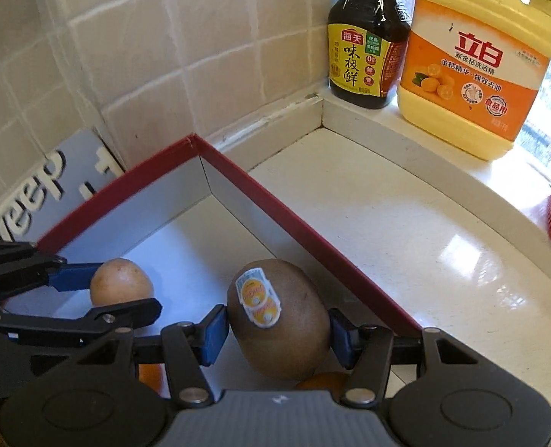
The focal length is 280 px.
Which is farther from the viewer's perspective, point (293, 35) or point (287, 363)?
point (293, 35)

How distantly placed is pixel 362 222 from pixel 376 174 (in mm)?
71

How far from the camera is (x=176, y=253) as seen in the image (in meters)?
0.210

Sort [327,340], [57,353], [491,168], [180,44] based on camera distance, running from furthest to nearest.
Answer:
[491,168], [180,44], [327,340], [57,353]

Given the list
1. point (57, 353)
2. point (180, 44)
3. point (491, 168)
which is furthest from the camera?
point (491, 168)

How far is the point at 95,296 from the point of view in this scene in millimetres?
152

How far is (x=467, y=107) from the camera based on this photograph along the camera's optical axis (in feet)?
0.708

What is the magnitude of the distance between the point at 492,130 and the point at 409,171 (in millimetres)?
110

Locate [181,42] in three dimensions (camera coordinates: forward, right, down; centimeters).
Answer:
(17.8, -7.1, -14.1)

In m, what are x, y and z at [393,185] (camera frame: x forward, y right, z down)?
(0.287, 0.126, -0.043)

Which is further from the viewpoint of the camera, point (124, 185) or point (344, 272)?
point (124, 185)

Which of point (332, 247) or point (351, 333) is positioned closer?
point (351, 333)

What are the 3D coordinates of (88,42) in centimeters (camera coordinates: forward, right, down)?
(13.0, -12.1, -12.3)

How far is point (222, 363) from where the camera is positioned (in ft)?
0.518

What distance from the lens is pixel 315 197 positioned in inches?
11.06

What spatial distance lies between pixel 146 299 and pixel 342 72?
295 mm

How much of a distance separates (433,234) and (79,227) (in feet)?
0.994

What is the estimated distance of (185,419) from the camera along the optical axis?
4.5cm

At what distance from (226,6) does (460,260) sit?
11.92 inches

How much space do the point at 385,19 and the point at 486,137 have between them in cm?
15.5

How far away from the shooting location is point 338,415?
4.7 cm

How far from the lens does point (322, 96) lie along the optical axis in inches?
12.75

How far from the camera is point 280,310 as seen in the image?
0.374 ft
